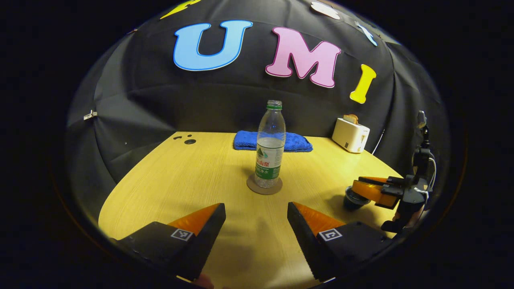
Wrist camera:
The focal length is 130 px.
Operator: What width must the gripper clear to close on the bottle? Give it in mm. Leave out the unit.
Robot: 54
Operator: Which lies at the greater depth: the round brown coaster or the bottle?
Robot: round brown coaster
